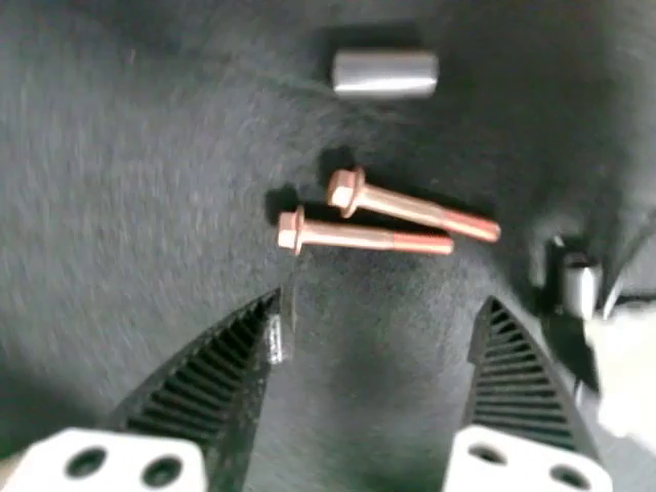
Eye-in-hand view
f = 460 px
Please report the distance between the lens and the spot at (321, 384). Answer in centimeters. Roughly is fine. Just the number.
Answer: 22
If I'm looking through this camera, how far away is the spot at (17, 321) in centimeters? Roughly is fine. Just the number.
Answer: 21
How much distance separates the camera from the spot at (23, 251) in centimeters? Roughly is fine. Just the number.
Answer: 19
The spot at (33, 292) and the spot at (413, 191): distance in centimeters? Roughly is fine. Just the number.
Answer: 17
